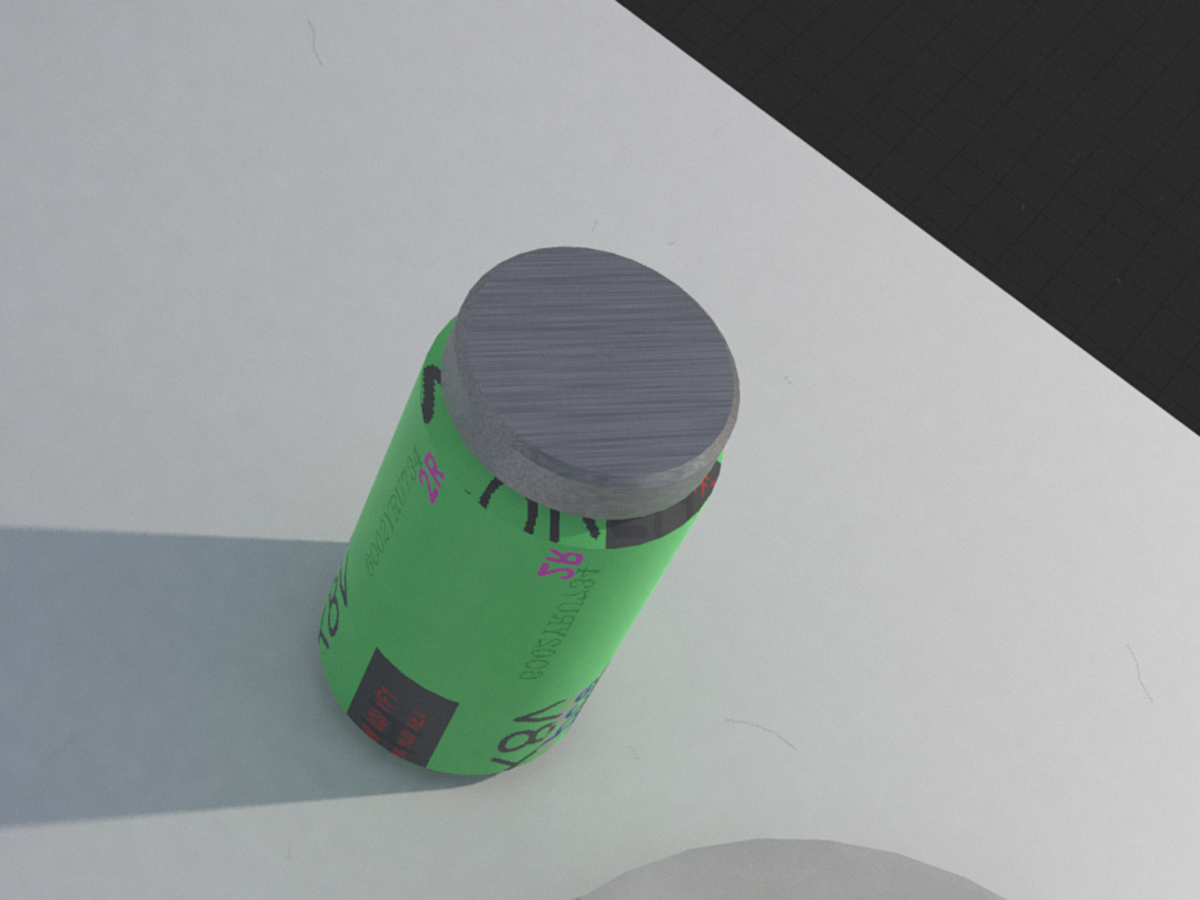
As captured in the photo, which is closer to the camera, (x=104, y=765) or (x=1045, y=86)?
(x=104, y=765)

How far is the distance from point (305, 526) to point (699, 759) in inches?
4.39

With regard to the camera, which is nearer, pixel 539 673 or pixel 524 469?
pixel 524 469

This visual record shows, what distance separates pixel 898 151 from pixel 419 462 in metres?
1.397

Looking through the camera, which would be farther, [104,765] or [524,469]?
[104,765]

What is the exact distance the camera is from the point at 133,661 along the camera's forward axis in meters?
0.599

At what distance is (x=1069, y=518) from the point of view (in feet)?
2.330

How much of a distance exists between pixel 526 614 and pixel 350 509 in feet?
0.358

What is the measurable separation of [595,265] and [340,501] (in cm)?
13.0

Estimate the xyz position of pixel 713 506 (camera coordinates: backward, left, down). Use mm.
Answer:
(-676, -30, 15)

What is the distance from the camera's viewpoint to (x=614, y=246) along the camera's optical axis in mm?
717

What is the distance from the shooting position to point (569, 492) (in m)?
0.513

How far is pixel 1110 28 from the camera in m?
2.043

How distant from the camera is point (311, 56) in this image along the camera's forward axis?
0.723m

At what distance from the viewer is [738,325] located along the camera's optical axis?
0.714 meters

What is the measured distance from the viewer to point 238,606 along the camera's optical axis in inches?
24.25

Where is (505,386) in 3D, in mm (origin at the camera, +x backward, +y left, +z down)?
(-515, 19, -13)
